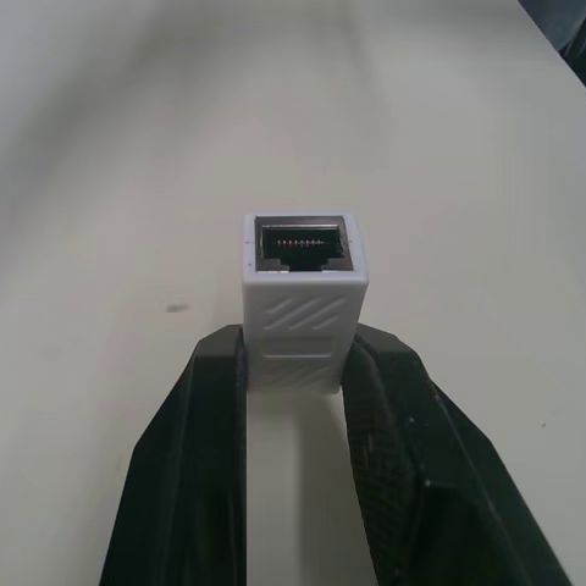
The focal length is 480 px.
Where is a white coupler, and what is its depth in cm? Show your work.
Position in the image: (302, 294)
Edge pixels: (243, 303), (361, 303)
Size in pixels = 361 - 243 = 118 px
Real size ≈ 2.0 cm
Distance = focal length × real size / size in pixels = 480 × 2.0 / 118 = 8.1 cm
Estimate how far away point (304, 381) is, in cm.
9.7
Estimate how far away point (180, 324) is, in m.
0.127
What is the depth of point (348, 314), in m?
0.084
